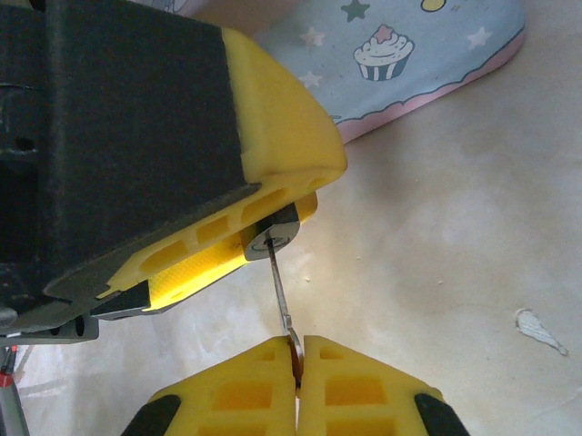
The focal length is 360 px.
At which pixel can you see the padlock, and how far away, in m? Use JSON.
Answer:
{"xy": [271, 238], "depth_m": 0.100}

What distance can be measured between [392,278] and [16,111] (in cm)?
10.4

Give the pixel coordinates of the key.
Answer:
(280, 295)

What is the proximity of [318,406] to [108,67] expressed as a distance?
0.227 ft

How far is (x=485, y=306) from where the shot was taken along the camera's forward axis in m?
0.096

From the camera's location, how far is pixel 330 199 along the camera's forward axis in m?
0.141

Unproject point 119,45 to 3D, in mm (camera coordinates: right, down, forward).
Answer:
(-31, -32, 64)

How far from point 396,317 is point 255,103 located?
0.078 m

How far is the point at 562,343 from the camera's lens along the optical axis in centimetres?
8.3

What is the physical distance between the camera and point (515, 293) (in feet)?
0.302

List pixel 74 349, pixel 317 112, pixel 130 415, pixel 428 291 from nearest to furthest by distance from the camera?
1. pixel 317 112
2. pixel 428 291
3. pixel 130 415
4. pixel 74 349

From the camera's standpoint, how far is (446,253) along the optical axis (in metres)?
0.106

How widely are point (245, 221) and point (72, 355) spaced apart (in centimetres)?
23.8

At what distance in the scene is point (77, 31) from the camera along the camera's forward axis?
63 millimetres

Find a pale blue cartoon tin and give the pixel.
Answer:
(410,55)

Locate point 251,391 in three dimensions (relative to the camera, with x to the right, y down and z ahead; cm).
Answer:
(-0.8, 3.4, 7.1)

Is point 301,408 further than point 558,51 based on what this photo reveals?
No

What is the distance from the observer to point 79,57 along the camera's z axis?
0.061 meters

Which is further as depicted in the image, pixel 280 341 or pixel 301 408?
pixel 280 341

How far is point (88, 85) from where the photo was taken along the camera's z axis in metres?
0.060
